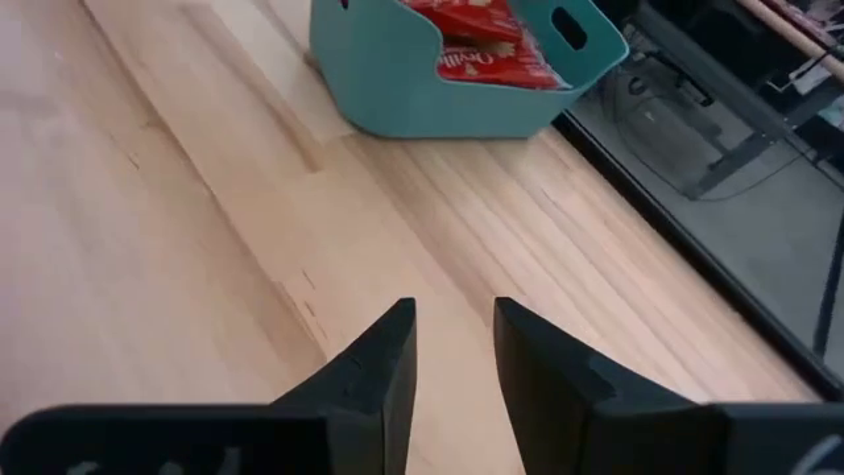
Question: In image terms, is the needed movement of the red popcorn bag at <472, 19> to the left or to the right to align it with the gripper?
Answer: left

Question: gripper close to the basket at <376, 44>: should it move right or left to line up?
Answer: left

